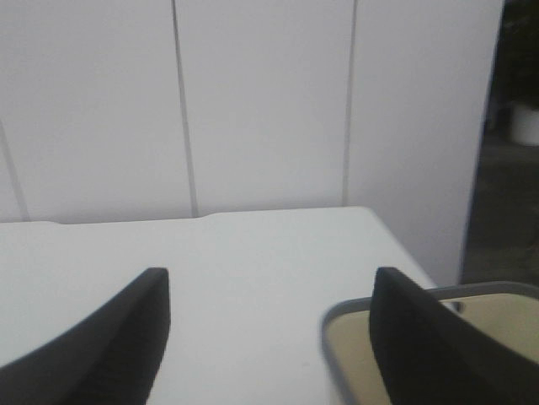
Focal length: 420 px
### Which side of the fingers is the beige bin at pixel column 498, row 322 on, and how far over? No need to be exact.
Right: 25 centimeters.

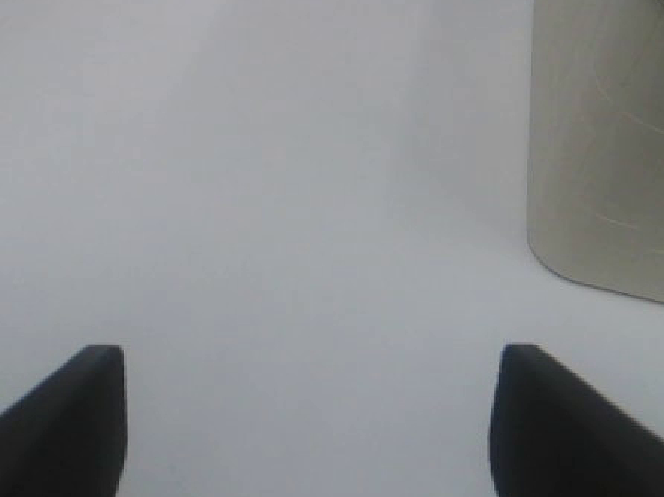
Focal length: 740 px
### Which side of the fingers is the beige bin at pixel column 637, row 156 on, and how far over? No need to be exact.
Right: 16 centimeters.

